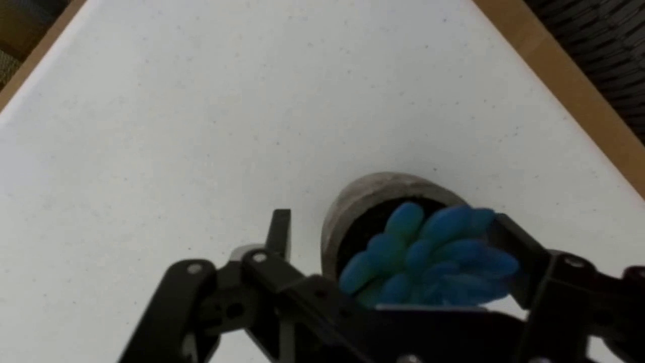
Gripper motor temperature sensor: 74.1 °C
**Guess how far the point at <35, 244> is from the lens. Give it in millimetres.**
183 mm

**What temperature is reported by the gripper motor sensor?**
The gripper motor sensor reports a temperature of 74.1 °C.

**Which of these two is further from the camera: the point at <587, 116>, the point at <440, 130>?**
The point at <587, 116>

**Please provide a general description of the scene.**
A black robotic gripper is positioned over a white, lightly speckled surface with brown edges. A small grey pot holding a blue succulent-like plant sits between its fingers. Dark textured material is visible beyond the surface in the upper right corner.

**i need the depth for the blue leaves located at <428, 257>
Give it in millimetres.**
139 mm

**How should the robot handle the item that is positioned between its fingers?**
It should grip the sides of the container gently and keep it upright, avoiding pressure on the delicate parts at the top.

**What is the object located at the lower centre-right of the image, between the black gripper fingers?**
A potted succulent plant

